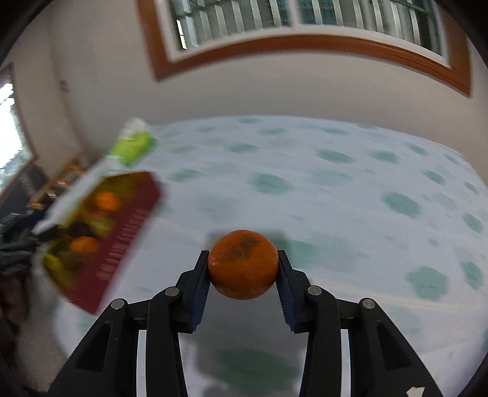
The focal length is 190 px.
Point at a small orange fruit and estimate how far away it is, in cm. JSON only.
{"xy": [243, 259], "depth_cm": 9.8}
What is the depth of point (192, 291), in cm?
7.8
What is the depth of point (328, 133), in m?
0.38
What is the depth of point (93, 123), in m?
1.33
